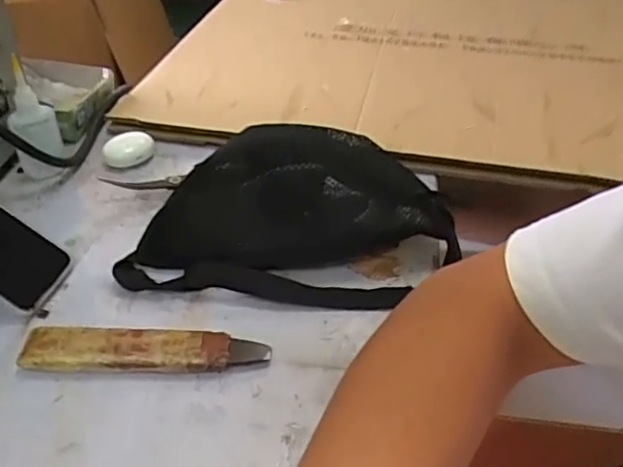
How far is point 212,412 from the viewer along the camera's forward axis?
43.1 cm

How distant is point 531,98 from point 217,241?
0.444 meters

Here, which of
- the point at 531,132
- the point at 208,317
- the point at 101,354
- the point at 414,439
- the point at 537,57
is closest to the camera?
the point at 414,439

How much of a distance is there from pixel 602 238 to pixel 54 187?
1.750ft

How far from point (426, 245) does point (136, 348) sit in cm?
26.9

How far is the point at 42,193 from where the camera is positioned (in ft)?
2.056

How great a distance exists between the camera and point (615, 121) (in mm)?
695

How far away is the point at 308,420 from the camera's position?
0.429 metres

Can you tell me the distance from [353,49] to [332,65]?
0.187 feet

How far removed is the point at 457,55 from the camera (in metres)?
0.841

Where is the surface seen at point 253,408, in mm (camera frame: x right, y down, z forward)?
(-42, 126, 434)

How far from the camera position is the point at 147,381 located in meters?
0.448

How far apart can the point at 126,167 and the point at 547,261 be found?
1.512 ft

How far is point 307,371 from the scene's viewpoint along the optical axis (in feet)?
1.512

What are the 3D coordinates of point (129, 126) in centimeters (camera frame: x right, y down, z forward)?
(-21.2, -12.5, 69.4)

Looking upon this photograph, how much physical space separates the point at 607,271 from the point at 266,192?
28.6cm

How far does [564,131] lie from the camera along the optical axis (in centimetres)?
68.7

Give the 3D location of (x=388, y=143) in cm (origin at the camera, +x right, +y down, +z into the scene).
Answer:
(8.5, -10.0, 68.7)

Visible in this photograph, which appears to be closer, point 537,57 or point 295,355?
point 295,355

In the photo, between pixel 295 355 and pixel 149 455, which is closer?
pixel 149 455

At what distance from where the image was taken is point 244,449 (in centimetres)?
41.1

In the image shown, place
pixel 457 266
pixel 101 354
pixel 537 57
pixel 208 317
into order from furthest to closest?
pixel 537 57 > pixel 208 317 > pixel 101 354 > pixel 457 266

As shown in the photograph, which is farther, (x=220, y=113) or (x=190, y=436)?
(x=220, y=113)
